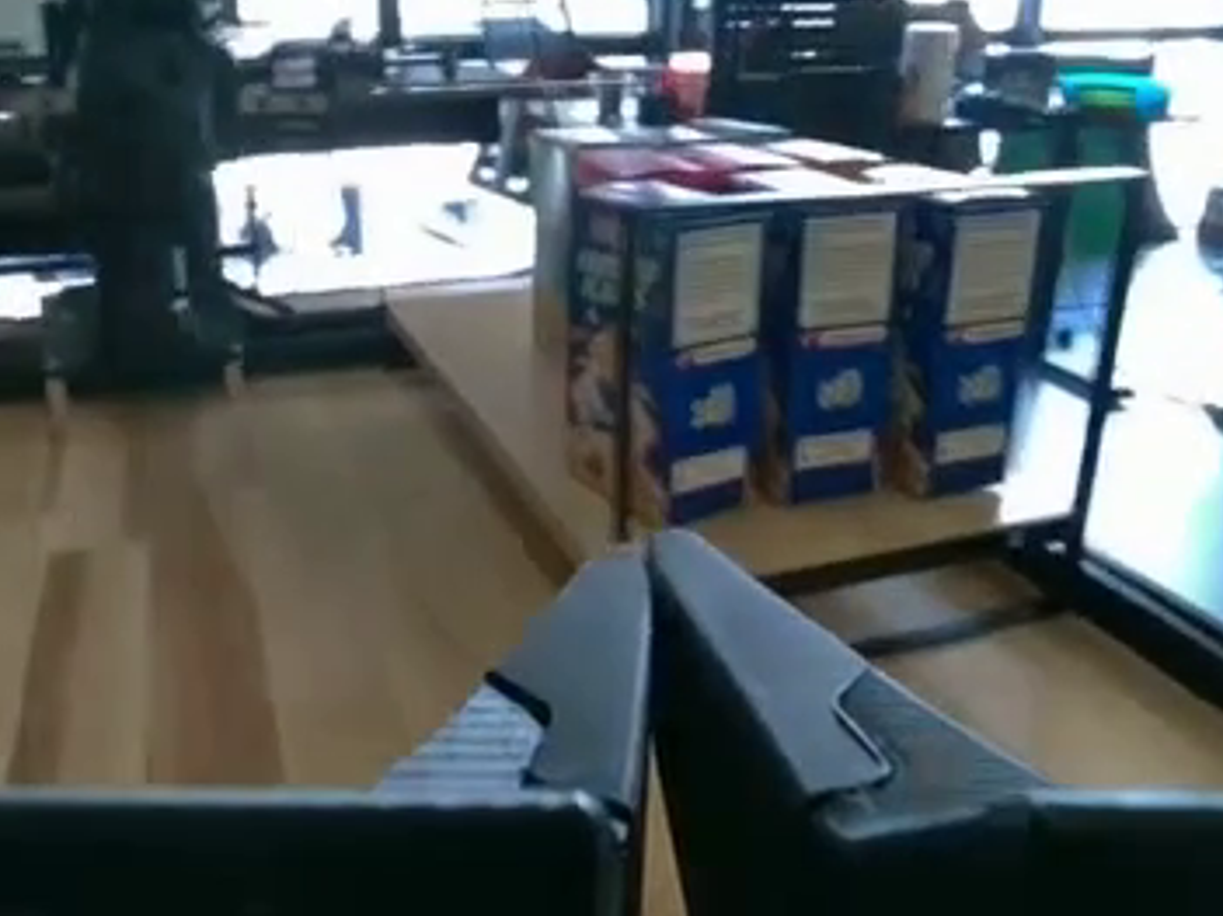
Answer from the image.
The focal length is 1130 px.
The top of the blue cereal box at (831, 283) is 16.6 cm above the tabletop.
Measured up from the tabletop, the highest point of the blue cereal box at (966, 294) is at 16.2 cm.
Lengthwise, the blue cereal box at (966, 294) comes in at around 12.3 cm.
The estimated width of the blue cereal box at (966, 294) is 4.9 cm.
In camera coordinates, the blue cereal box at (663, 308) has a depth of 40.2 cm.
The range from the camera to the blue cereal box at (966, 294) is 42.8 cm.
